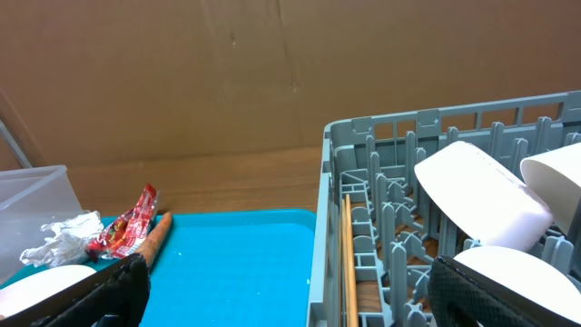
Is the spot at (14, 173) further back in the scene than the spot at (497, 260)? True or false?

True

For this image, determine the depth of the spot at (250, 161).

24.6in

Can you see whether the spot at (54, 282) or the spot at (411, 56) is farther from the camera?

The spot at (411, 56)

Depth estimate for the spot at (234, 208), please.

18.7in

